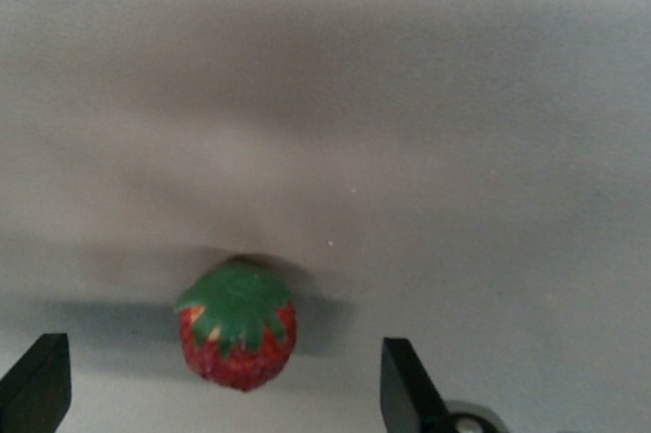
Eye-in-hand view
Input: Estimate the strawberry's real width, not how big it looks in the image. Give it in cm.
Output: Roughly 3.1 cm.
Input: distance camera the strawberry
Give it in cm.
Output: Roughly 13.4 cm.
